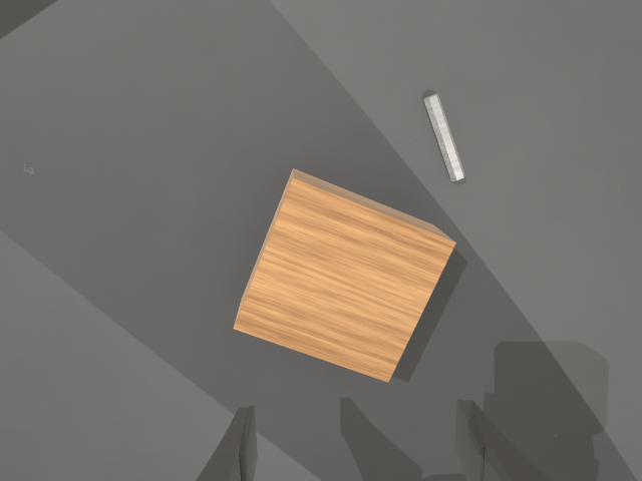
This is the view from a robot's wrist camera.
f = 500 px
- Quick one: depth of the block located at (342, 277)?
A: 29.5cm
B: 46.1cm
C: 12.1cm
D: 18.9cm
- D
- Work out how far the surface at (180, 410) is from the block located at (342, 277).
A: 6.4cm
B: 11.0cm
- B
- Given the surface at (180, 410) and the surface at (567, 2), return the one farther from the camera.
A: the surface at (567, 2)
B: the surface at (180, 410)
- B
- I'd like the distance from the camera to the surface at (572, 363).
A: 47.6cm
B: 12.1cm
C: 24.0cm
D: 6.1cm
- C
- Say how far the surface at (567, 2) is from the surface at (78, 260).
A: 11.9cm
B: 3.3cm
C: 6.2cm
D: 22.8cm
- D
